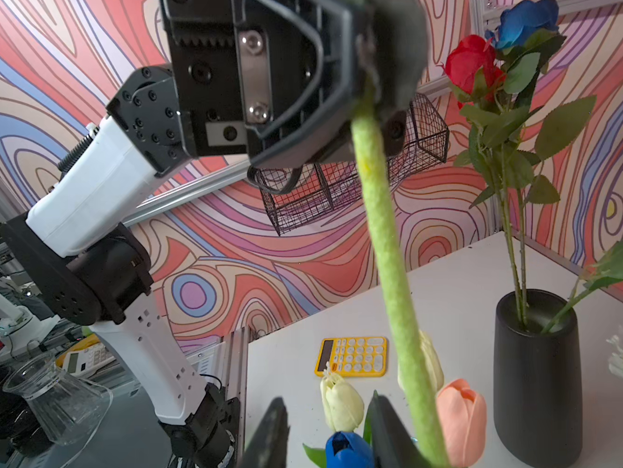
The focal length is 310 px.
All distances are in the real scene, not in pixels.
Measure the straight-line distance from the spot at pixel 555,37 to the spot at pixel 82,93.
Answer: 28.5 inches
Now determine: the spot at pixel 424,396 or the spot at pixel 555,37, which is farther from the camera?
Answer: The spot at pixel 555,37
How far away from the viewer does the spot at pixel 300,336 sit?
Answer: 29.3 inches
Looking at this photo, what's the depth of the spot at pixel 82,93?
Answer: 23.4 inches
how far is the spot at pixel 424,396 from the spot at pixel 300,336 in real life
Answer: 27.6 inches
In this picture, how far from the camera is the spot at pixel 65,169?
Answer: 12.2 inches
Quick check: how far is the spot at pixel 65,169 from the spot at pixel 40,60?
Answer: 16.2 inches
Find the distance between the spot at pixel 45,42 and the camera.
Answer: 22.0 inches
